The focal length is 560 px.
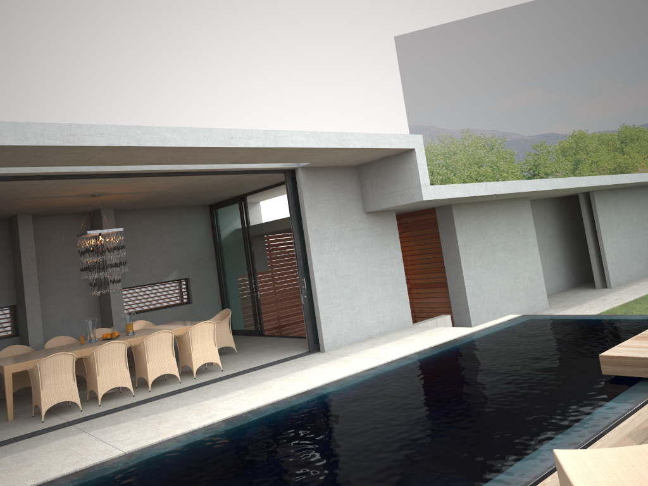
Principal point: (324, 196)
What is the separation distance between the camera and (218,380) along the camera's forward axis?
28.0 ft

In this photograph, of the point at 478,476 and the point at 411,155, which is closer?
the point at 478,476

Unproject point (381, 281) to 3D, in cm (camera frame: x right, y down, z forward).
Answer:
(110, 164, 1079)

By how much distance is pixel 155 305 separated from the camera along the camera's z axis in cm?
1299

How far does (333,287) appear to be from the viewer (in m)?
10.0

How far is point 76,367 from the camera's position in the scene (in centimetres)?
978

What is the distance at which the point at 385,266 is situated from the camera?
35.9ft

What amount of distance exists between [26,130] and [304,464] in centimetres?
431

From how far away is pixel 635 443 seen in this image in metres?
4.18

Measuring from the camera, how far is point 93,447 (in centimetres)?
607

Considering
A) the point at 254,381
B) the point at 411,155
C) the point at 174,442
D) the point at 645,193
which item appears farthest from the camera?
the point at 645,193

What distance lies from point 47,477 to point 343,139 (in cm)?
571

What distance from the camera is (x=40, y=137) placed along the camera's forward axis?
5900 mm

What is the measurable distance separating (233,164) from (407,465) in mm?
5792

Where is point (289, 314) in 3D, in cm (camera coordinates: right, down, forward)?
(-96, 332, 1562)

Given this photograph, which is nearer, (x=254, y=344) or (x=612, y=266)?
(x=254, y=344)

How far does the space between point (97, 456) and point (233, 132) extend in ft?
13.3

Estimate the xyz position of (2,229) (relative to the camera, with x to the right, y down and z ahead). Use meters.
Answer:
(-6.40, 0.66, 11.12)

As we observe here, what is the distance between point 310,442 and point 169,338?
4156 mm

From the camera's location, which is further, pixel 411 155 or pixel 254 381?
pixel 411 155

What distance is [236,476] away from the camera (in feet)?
15.4

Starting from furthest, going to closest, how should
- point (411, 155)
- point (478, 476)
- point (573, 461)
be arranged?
point (411, 155)
point (478, 476)
point (573, 461)

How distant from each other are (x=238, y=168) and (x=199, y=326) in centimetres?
264
